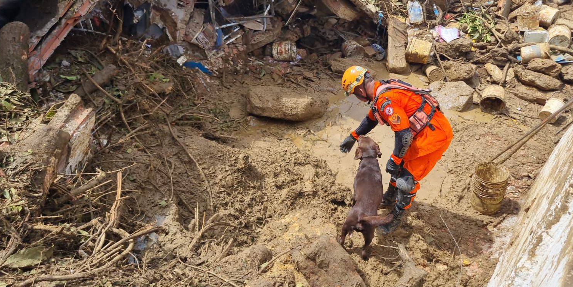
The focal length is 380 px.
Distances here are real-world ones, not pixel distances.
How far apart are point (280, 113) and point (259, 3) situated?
327cm

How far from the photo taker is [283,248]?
3942 mm

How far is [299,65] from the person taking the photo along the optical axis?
8292 mm

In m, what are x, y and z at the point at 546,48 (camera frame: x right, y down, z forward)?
(5.43, -1.97, 7.92)

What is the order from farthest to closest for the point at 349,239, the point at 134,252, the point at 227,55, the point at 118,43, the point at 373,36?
the point at 373,36, the point at 227,55, the point at 118,43, the point at 349,239, the point at 134,252

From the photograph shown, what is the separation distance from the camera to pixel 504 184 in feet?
15.0

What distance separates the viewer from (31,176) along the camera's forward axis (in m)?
3.12

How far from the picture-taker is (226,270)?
10.4ft

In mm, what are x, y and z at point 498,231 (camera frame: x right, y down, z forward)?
(2616, 1084, 4682)

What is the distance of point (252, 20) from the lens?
8.07 meters

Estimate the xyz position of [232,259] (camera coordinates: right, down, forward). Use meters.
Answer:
(-0.48, 1.02, 3.32)

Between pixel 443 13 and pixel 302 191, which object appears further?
pixel 443 13

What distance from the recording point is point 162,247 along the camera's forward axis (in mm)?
3458

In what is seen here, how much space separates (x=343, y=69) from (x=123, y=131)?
4898 mm

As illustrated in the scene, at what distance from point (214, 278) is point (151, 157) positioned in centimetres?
201

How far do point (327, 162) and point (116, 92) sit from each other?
10.3 ft

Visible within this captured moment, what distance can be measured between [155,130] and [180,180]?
0.94 metres

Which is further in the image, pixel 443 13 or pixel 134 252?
pixel 443 13

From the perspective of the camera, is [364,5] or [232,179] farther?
[364,5]

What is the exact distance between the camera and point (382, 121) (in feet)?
13.2

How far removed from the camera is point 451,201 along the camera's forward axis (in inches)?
203

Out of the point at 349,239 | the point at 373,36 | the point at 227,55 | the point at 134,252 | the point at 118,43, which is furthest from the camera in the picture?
the point at 373,36

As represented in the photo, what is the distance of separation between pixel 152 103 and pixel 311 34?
4.81m
